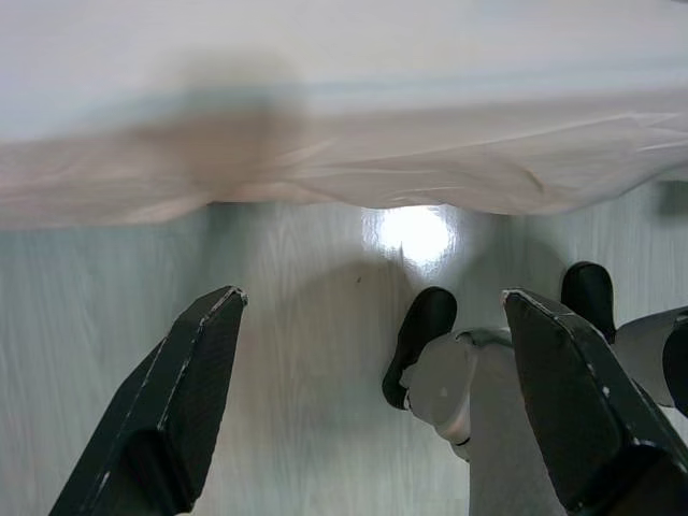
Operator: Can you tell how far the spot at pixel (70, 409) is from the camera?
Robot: 66.9 centimetres
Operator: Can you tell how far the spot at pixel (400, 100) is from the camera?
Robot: 22.2 centimetres
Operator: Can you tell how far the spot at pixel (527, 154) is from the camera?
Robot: 24.8 centimetres
